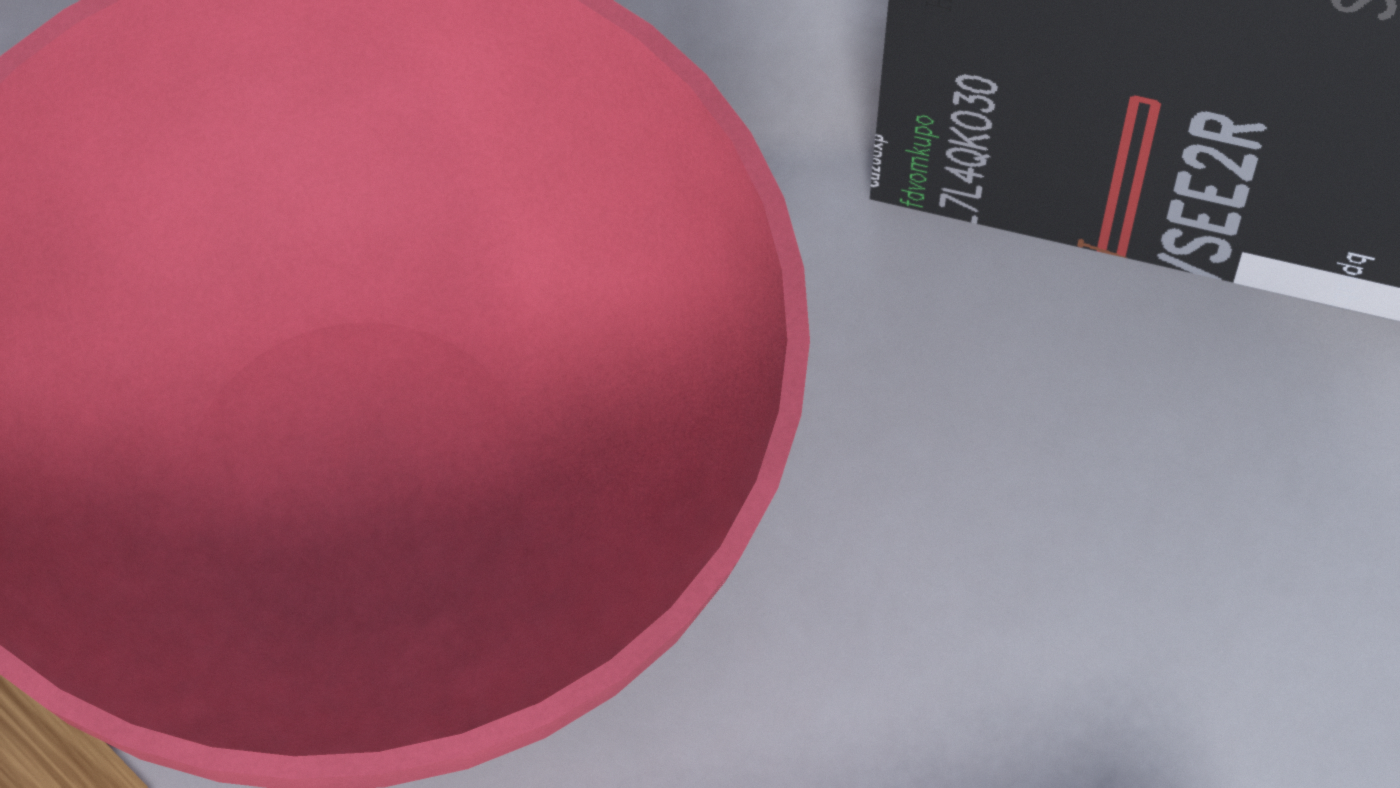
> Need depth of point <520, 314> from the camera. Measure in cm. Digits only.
51.7
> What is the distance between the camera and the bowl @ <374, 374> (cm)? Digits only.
51.4
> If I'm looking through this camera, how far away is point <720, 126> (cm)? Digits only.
48.0
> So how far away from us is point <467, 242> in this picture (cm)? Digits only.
51.8
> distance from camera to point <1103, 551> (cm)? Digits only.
50.6
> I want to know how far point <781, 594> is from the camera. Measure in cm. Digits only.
50.3
